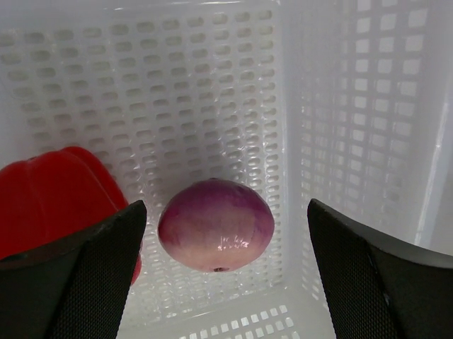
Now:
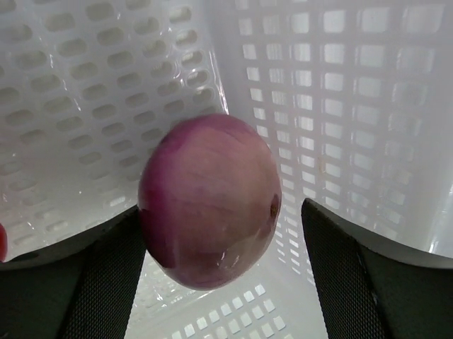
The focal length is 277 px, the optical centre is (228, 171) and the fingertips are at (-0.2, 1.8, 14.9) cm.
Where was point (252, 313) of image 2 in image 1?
[264, 329]
